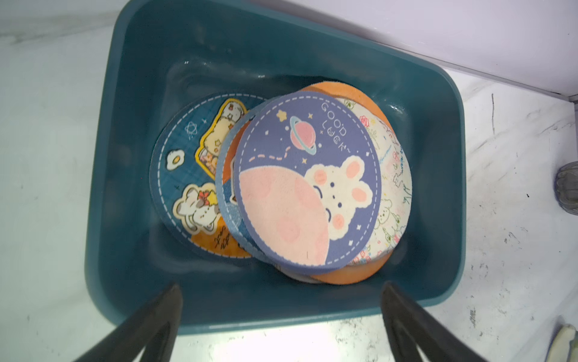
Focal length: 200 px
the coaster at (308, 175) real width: 0.166 metres
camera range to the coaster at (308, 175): 0.211 metres
